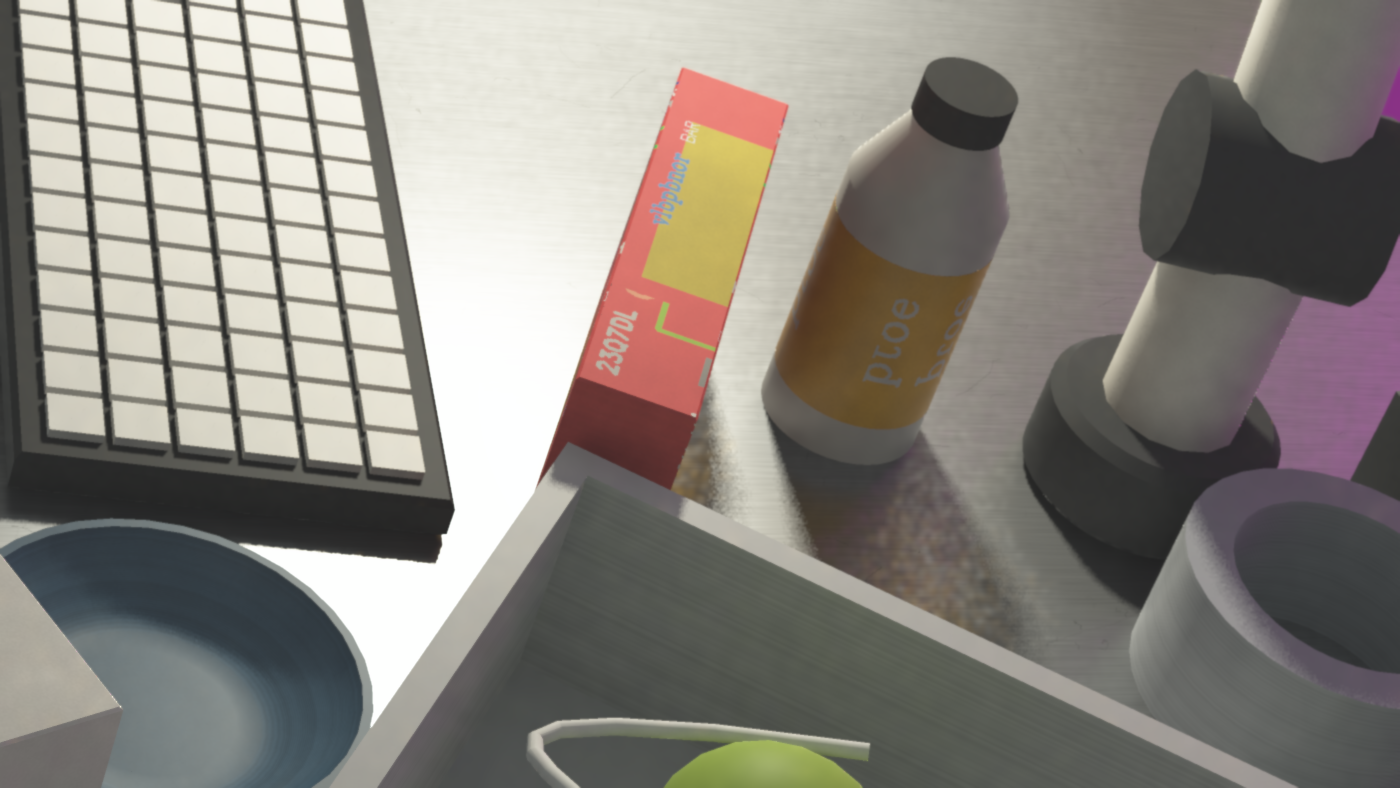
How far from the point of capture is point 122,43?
1.299m

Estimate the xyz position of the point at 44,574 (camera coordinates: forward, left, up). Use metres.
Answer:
(1.099, 0.180, -0.049)

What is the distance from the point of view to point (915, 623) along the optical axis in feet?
3.592

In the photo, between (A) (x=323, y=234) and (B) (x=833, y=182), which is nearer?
(A) (x=323, y=234)

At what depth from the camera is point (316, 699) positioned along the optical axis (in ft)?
3.597

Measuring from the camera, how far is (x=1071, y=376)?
1280mm

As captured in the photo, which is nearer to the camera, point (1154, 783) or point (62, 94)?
point (1154, 783)

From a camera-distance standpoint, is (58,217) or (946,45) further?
(946,45)

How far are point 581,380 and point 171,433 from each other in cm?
13.3

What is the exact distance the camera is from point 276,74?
4.301 ft

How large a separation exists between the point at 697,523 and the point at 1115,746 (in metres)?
0.129

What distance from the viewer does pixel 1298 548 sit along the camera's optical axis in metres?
1.254

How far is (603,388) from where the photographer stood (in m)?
1.106

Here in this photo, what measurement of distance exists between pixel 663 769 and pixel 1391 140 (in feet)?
0.982

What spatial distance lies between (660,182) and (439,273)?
0.118 meters

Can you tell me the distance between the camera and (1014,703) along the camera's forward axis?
109.4cm

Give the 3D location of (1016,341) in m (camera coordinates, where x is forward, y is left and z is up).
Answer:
(1.349, -0.107, 0.018)
